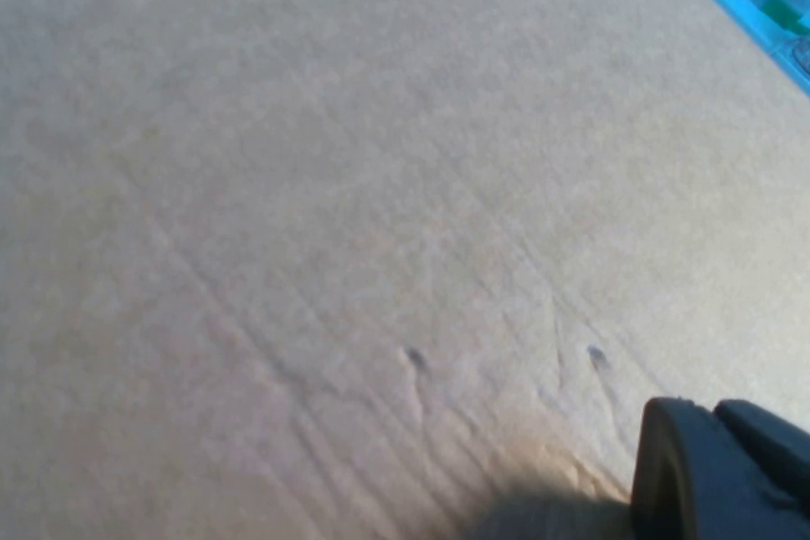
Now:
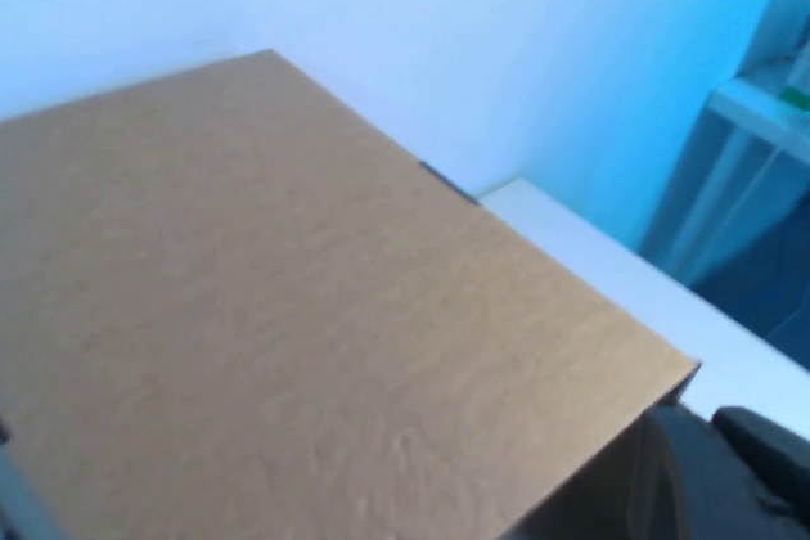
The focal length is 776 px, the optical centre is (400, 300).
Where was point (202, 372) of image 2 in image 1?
[245, 158]
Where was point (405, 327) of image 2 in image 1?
[643, 153]
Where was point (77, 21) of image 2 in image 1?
out of view
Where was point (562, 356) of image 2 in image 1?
out of view
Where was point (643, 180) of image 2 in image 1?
hidden
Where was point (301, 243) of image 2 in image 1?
out of view
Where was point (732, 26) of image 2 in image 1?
out of view
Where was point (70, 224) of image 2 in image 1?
out of view
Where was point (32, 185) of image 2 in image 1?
out of view
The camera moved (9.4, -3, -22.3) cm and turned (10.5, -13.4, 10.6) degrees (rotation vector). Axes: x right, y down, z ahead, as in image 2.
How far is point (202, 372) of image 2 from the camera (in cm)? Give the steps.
Same point in image 1: (245, 158)
Lens distortion: small
Without the rotation = (245, 158) rotated by (-10.5, 13.4, -10.6) degrees = (419, 316)
Shift in x = 419 - 202 = 217 px
Pixels from centre = 419 - 400 = 19 px
Depth = (focal length * move right - pixels from centre * move ahead) / shift = (776 * 9.4 - 19 * (-22.3)) / 217 = (7294.4 - (-423.7)) / 217 = 7718.1 / 217 = 35.6 cm
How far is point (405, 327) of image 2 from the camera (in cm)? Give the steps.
Same point in image 1: (643, 153)
Lens distortion: small
Without the rotation = (643, 153) rotated by (-10.5, 13.4, -10.6) degrees = (831, 226)
Shift in x = 831 - 405 = 426 px
Pixels from centre = 831 - 400 = 431 px
Depth = (focal length * move right - pixels from centre * move ahead) / shift = (776 * 9.4 - 431 * (-22.3)) / 426 = (7294.4 - (-9611.3)) / 426 = 16905.7 / 426 = 39.7 cm
